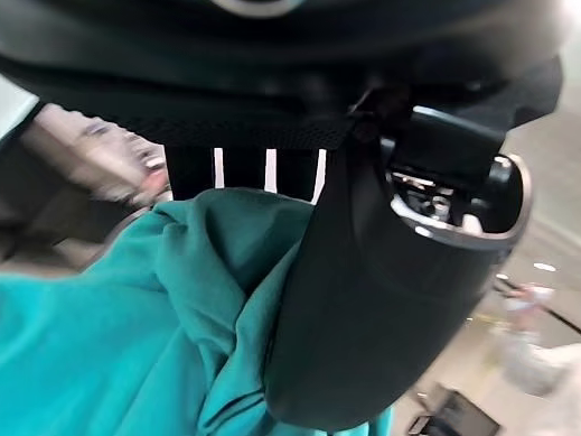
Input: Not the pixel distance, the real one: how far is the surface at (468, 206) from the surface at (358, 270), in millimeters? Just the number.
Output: 25
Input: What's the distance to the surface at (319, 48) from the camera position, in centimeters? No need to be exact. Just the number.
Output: 5
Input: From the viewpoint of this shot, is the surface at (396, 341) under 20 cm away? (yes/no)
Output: yes
